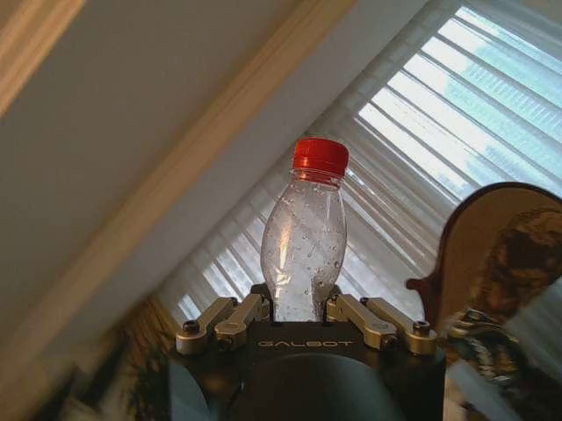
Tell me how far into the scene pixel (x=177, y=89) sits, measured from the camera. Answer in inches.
72.8
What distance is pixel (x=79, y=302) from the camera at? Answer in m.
2.370
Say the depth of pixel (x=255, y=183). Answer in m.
2.817
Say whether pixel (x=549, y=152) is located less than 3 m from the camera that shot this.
Yep
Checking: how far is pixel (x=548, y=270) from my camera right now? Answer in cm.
139.8
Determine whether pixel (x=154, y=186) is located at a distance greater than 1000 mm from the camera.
Yep
